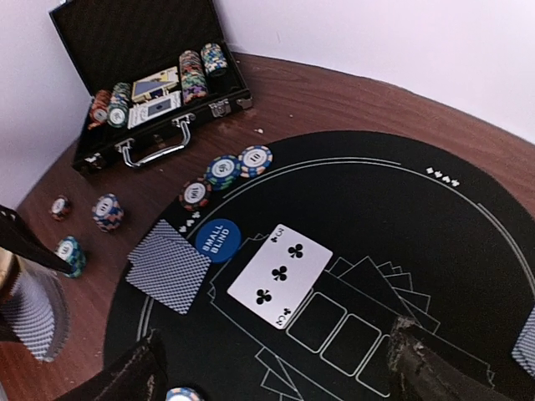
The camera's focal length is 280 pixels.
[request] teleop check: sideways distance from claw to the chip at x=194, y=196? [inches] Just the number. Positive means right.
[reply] -3.5
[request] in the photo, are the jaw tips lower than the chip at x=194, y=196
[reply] yes
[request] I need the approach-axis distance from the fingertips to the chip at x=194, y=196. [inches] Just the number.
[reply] 8.7
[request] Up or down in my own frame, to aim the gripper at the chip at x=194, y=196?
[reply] down
